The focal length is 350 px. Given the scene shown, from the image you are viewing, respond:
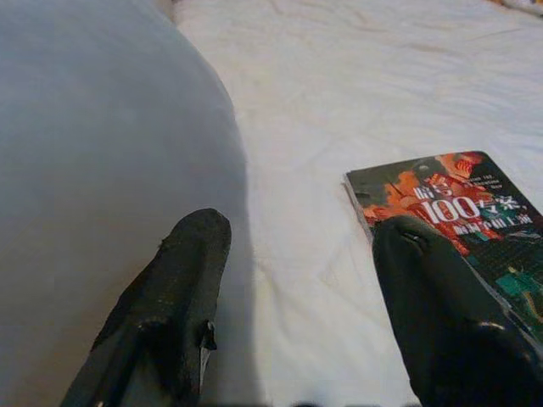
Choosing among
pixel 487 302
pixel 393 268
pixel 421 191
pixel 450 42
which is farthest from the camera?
pixel 450 42

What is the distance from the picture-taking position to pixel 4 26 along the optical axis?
15.2cm

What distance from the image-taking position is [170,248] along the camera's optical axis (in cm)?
7.9

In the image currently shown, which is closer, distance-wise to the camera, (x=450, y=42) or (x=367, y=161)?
(x=367, y=161)

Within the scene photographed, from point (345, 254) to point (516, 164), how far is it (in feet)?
0.758

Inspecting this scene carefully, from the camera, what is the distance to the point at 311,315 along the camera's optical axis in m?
0.256

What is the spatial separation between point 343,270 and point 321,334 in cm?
5.8

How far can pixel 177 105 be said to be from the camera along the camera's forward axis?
22.2 cm

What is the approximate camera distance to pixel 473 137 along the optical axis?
0.406 metres

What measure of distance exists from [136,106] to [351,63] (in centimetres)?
47.3

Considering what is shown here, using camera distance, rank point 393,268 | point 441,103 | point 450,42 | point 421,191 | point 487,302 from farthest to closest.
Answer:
point 450,42
point 441,103
point 421,191
point 393,268
point 487,302

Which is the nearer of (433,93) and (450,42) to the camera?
(433,93)

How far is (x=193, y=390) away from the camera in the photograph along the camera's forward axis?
0.072 m

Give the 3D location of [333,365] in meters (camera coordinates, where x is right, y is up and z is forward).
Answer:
(0.040, -0.111, 0.231)

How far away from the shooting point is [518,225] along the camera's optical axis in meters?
0.295

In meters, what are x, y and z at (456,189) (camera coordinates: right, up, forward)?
(0.174, 0.012, 0.328)

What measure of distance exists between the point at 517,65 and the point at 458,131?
0.229 metres

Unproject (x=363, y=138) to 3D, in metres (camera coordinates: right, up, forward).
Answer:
(0.107, 0.077, 0.414)

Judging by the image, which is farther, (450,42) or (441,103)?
(450,42)

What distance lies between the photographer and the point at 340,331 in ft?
0.809

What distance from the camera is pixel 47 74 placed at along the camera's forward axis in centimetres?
14.8

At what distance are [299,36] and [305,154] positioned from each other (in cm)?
39.0

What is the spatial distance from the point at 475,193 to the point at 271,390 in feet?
0.825
